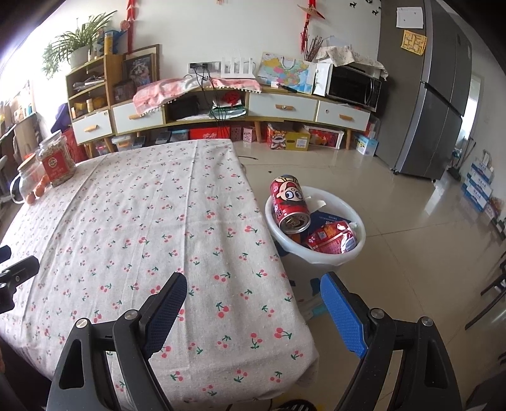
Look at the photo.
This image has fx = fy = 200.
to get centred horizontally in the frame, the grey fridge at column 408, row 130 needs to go left.
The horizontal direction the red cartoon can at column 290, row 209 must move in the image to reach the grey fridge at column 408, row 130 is right.
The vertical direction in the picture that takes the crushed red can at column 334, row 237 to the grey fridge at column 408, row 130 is up.
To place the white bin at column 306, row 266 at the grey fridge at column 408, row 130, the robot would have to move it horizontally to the right in the image.
